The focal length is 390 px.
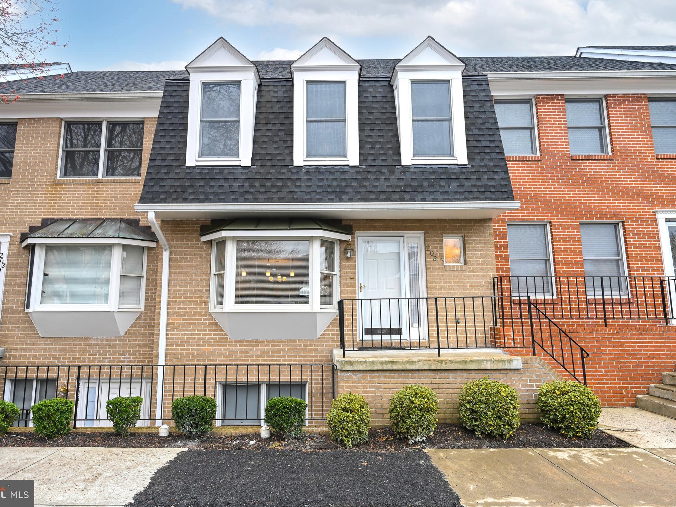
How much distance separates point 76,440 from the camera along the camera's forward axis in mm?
5628

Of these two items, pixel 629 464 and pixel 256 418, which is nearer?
pixel 629 464

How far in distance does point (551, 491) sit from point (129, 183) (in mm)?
9119

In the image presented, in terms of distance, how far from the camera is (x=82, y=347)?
7.91 meters

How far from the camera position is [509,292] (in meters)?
8.35

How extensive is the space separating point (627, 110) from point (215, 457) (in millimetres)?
11002

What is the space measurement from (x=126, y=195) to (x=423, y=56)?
7012 mm

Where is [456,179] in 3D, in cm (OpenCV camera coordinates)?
(226, -142, 751)

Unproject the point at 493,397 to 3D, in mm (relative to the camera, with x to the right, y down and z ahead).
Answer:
(2182, 2016, 5532)

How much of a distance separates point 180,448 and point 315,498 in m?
2.44

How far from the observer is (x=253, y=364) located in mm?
7180

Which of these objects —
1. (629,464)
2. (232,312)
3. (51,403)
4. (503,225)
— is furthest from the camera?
(503,225)

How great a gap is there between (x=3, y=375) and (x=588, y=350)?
1148cm

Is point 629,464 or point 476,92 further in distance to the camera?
point 476,92

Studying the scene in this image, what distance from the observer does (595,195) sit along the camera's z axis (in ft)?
28.8

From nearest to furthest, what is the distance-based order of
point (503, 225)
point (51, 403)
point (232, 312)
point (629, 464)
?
point (629, 464)
point (51, 403)
point (232, 312)
point (503, 225)

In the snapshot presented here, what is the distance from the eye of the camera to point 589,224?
29.1 feet

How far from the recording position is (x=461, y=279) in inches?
308

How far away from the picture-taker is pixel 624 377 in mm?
7173

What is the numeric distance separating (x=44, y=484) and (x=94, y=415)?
168 inches

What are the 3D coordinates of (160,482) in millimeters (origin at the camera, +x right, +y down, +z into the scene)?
(-1931, 2482, 4220)

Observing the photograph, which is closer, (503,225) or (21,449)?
(21,449)

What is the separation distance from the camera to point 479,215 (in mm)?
7716
